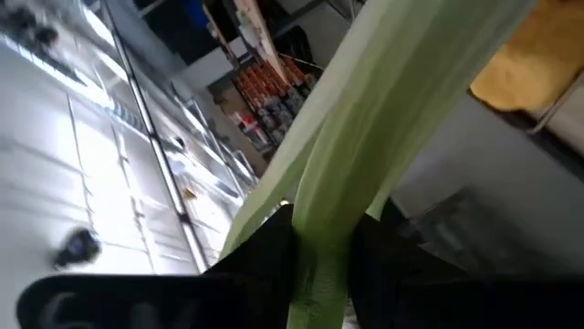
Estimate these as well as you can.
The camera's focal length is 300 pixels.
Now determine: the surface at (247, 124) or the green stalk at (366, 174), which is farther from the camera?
The surface at (247, 124) is further.
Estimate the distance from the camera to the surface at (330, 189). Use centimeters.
I'd say 8 cm.
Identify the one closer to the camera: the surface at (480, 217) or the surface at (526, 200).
I'd say the surface at (526, 200).
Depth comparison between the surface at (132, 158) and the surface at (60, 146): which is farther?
It would be the surface at (132, 158).
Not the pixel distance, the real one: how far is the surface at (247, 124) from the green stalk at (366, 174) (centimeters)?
457 cm or so.
